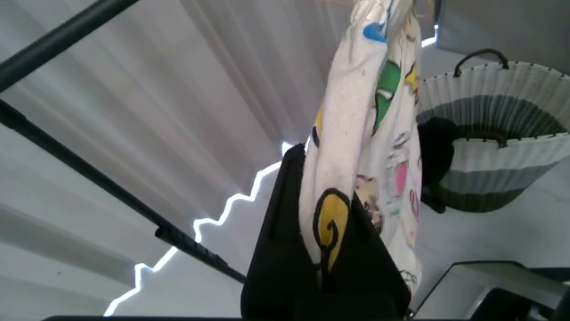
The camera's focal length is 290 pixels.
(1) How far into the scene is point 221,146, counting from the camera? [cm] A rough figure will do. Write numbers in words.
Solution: One hundred twenty-eight centimetres.
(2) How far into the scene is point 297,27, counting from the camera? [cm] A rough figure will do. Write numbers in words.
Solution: One hundred fifteen centimetres.
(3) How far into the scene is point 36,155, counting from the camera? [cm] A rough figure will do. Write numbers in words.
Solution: Eighty-five centimetres.
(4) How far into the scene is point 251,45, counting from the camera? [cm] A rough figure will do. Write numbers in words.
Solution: One hundred nine centimetres.
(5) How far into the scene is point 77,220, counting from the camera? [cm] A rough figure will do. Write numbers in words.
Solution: One hundred four centimetres.
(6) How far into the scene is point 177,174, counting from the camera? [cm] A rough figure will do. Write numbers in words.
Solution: One hundred twenty centimetres.
